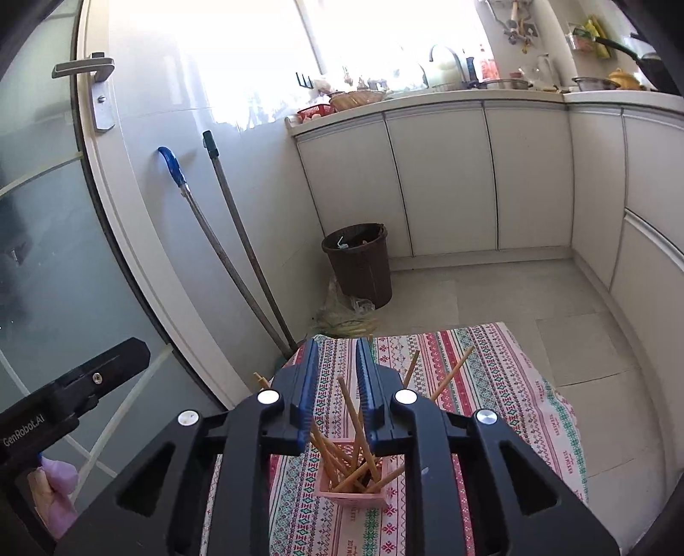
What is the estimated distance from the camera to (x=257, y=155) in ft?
2.591

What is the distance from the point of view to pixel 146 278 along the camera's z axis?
336 mm

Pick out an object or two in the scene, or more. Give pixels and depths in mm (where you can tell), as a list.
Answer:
- glass door (43, 257)
- brown waste bin (361, 265): 932 mm

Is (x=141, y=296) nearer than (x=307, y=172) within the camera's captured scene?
Yes

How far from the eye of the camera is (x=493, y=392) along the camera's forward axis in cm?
33.5

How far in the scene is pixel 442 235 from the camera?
1052mm

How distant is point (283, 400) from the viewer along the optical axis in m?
0.078

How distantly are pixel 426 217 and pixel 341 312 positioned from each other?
1.714 feet

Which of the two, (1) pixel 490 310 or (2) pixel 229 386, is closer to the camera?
(2) pixel 229 386

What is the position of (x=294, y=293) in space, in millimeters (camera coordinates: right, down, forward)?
(-156, 39, 956)

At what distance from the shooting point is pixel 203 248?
577 millimetres

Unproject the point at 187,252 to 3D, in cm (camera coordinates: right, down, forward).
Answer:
(-34.3, -6.8, 53.0)

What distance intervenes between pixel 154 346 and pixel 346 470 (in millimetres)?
351

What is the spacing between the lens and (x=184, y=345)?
39.6cm

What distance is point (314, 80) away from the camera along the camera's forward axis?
1.184 m

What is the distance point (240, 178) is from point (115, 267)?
50.5 centimetres

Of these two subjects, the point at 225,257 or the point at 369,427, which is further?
the point at 225,257

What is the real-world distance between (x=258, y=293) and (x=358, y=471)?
0.621 meters
